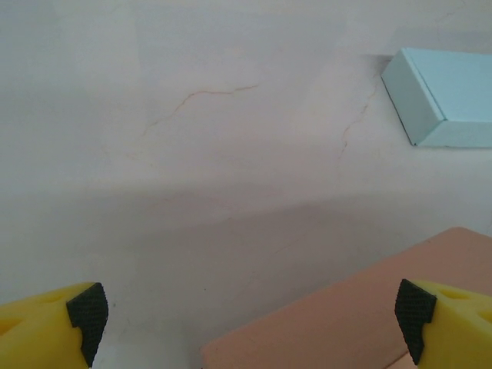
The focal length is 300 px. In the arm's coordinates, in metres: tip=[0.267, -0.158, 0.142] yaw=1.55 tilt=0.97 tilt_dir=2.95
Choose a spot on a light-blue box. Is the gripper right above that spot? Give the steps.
Light-blue box: at (440, 90)
Where the gripper would land: (207, 325)
Error right in the picture ≈ 0.218 m
Error up in the picture ≈ 0.211 m
Picture right, in the arm's axes = (cos(yaw), sin(yaw)) = (cos(1.55), sin(1.55)) = (0.021, 1.000)
Picture up, in the arm's axes = (-sin(yaw), cos(yaw)) = (-1.000, 0.021)
Move = error right × picture right + error up × picture up = 0.218 × (0.021, 1.000) + 0.211 × (-1.000, 0.021) = (-0.206, 0.222) m
New position = tip + move = (0.267, -0.158) + (-0.206, 0.222) = (0.061, 0.064) m
Distance to move = √((-0.206)² + 0.222²) = 0.303 m
Lined up (within 0.02 m)? 0.303 ≥ 0.02, so no
